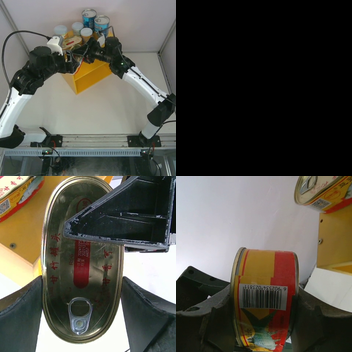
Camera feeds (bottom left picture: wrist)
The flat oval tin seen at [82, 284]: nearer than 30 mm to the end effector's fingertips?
Yes.
